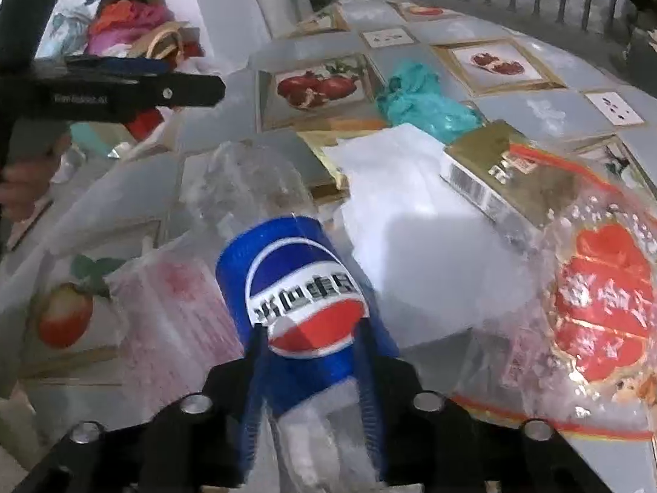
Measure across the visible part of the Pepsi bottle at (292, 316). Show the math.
Real size ≈ 5.2 cm
Edge pixels: (238, 331), (368, 296)
Apparent size = sqrt((368 - 238)^2 + (331 - 296)^2) = 135 px
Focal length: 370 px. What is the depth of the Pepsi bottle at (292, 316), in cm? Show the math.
Distance = focal length * real size / apparent size = 370 * 5.2 / 135 = 14.3 cm
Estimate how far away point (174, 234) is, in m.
0.27
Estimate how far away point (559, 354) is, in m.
0.14
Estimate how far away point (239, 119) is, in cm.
34.2
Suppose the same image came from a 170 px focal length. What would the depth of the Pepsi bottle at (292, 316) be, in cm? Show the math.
Distance = focal length * real size / apparent size = 170 * 5.2 / 135 = 6.5 cm
